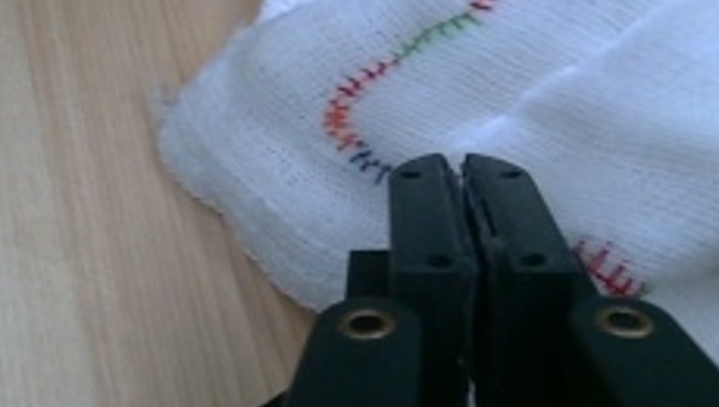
Can you tell me which is farther away, the spot at pixel (504, 7) or the spot at pixel (567, 324)? Format: JSON
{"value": "spot at pixel (504, 7)"}
What's the depth to the spot at pixel (76, 20)? [m] Format: JSON
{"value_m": 0.143}
What is the Euclidean distance between the spot at pixel (70, 1) and the spot at pixel (76, 20)? [m] Format: JSON
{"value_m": 0.005}
how far away is the spot at pixel (70, 1) from the camera in this shot
[m] Format: JSON
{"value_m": 0.145}
